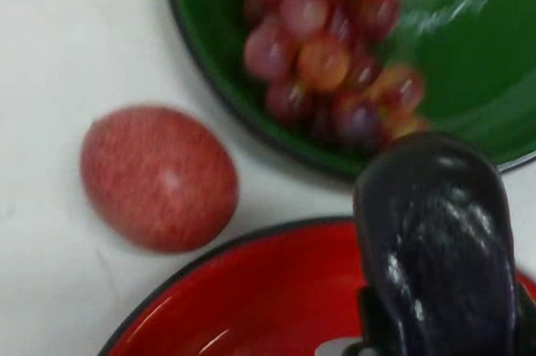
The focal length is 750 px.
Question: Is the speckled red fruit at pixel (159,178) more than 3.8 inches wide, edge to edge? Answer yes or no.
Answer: no

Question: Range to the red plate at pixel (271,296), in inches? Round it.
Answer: 13

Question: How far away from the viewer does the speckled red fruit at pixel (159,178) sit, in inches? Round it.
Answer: 11

